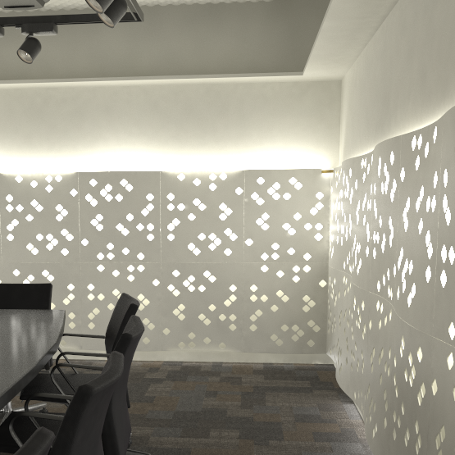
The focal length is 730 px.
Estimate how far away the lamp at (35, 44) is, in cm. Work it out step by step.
Edges: (54, 23), (21, 60)
Actual size: about 24.9 cm
Size in pixels = sqrt((54 - 21)^2 + (60 - 23)^2) = 50 px
Distance = focal length * actual size / size in pixels = 730 * 24.9 / 50 = 363.5 cm
